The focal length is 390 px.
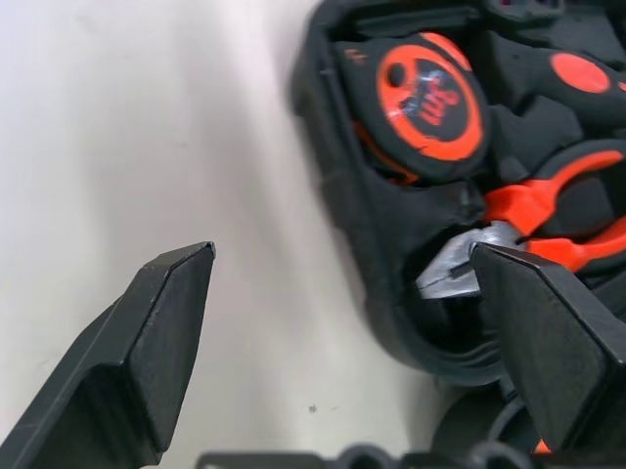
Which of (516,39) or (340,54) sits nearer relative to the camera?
(340,54)

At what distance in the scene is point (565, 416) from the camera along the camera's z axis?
0.065 m

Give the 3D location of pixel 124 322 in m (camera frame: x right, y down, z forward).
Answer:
(-0.032, 0.015, 0.064)

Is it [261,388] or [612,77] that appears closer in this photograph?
[261,388]

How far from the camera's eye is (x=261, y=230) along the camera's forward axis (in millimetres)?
131

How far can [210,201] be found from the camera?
12.6cm

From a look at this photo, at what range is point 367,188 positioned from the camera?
0.119 metres

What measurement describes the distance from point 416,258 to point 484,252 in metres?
0.030

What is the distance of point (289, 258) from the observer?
13.2 centimetres

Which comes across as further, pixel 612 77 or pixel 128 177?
pixel 612 77

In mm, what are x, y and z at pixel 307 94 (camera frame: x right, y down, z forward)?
(-2, -48, 130)

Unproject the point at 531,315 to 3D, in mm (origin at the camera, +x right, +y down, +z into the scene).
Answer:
(43, 16, 75)

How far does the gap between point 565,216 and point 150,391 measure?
168 millimetres

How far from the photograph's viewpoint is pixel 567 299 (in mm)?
68

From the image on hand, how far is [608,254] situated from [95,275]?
195 mm

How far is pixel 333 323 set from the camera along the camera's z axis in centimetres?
13.3

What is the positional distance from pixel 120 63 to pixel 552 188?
16.7 centimetres

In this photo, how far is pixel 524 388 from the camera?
77mm

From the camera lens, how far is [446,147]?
136 millimetres

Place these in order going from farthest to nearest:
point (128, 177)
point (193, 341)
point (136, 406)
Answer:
point (128, 177) → point (193, 341) → point (136, 406)

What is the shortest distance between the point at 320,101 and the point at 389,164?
1.23 inches

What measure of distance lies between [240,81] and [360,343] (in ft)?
0.341

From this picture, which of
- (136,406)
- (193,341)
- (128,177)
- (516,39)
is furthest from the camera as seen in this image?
(516,39)
